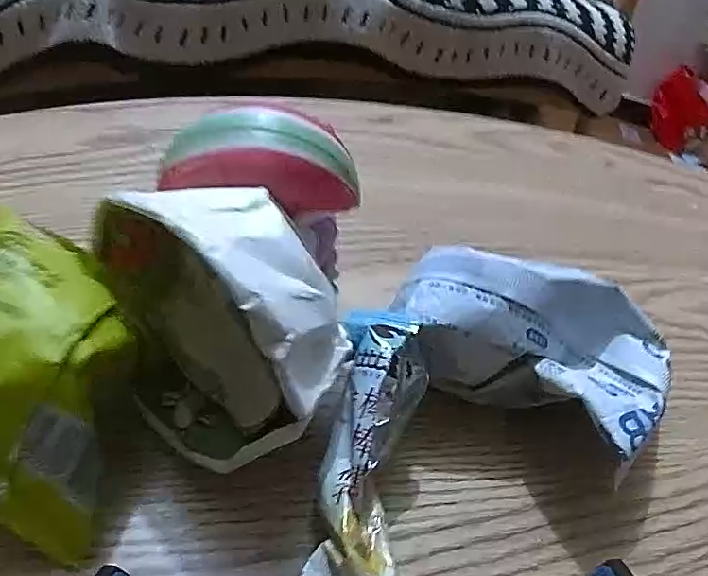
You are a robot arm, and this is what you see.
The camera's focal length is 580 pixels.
<question>Report the depth value at the spot at pixel column 132, row 425. Give it in cm.</question>
<answer>15.8 cm.</answer>
<question>What's the camera depth reading for the spot at pixel column 326, row 107? Give it in cm.</question>
<answer>36.3 cm from the camera.</answer>
<question>Depth-wise, how much farther is the spot at pixel column 39, row 104 than the spot at pixel column 408, row 482? Give it in cm.</question>
<answer>59.4 cm, approximately.</answer>
